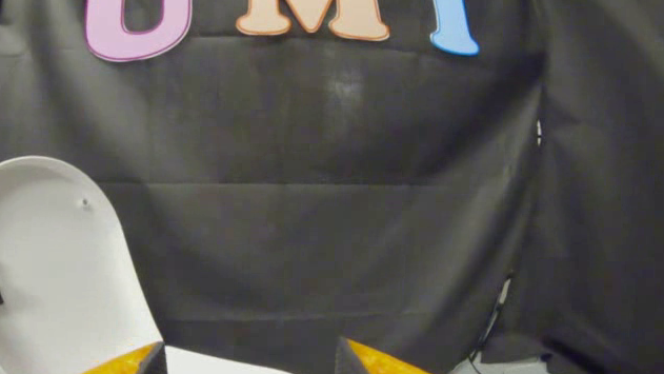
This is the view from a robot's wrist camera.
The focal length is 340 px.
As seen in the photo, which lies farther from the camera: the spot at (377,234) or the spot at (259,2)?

The spot at (377,234)

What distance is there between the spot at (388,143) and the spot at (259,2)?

47.0 centimeters

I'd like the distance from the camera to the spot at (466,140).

89.0 centimeters

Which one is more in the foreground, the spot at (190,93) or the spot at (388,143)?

The spot at (190,93)

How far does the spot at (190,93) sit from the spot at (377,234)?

57.6 centimeters

